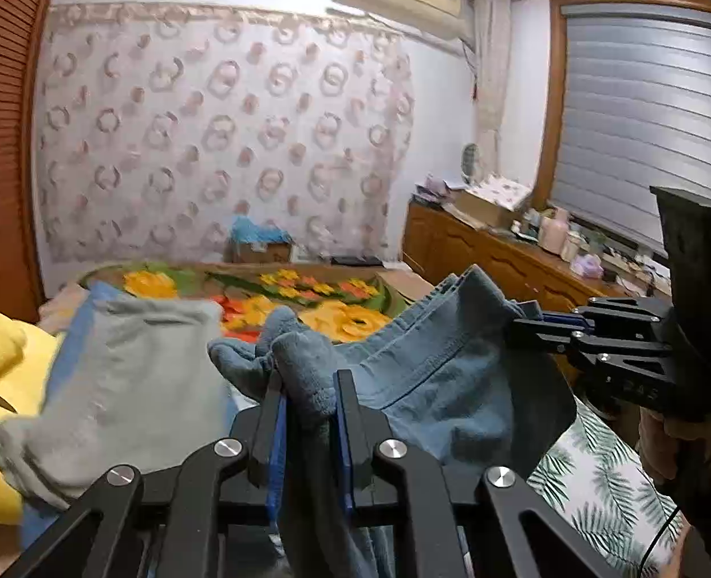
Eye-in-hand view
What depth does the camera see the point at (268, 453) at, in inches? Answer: Roughly 3.0 inches.
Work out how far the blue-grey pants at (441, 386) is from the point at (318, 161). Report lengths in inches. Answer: Best guess: 77.5 inches.
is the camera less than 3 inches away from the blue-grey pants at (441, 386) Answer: No
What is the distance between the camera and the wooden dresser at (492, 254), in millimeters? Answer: 1754 millimeters, roughly.
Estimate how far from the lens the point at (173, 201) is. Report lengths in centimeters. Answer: Looks like 170.4 centimeters.
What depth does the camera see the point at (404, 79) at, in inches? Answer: It's about 76.4 inches away.
